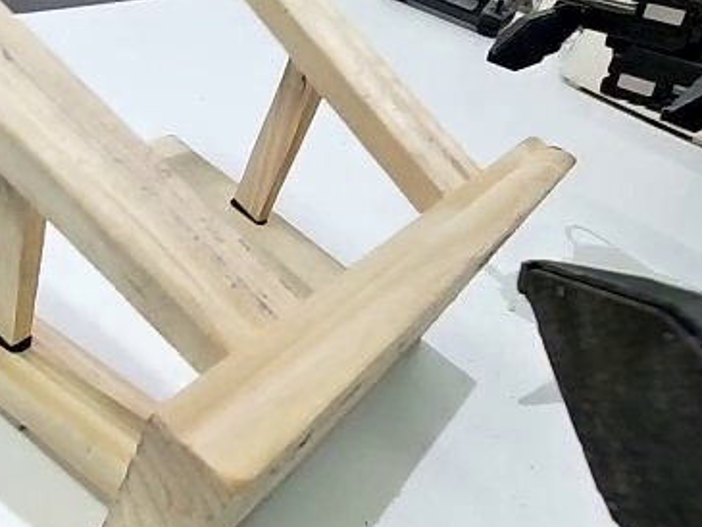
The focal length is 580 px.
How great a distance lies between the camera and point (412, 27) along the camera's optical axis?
2.975ft

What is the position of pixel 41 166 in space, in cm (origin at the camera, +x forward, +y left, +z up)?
(14.8, 8.4, 2.6)

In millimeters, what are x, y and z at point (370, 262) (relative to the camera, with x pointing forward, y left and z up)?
(185, -5, 0)

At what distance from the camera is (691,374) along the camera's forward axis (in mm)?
66

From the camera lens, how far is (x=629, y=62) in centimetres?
37.8

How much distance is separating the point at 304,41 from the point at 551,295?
208 millimetres

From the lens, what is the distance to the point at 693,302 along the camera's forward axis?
71 millimetres

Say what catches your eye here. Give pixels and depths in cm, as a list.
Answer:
- stool [189,262]: 15.6 cm

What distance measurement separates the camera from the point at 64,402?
0.229m

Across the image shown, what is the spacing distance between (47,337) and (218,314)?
0.142 meters

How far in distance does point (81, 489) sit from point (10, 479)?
27mm

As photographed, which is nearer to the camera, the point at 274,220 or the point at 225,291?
the point at 225,291

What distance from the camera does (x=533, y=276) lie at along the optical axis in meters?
0.095

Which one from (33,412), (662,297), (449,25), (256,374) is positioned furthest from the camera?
(449,25)

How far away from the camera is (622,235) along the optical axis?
0.566 metres

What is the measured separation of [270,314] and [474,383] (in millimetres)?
216

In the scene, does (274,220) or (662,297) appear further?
(274,220)

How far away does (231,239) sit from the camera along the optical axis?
17.0 centimetres
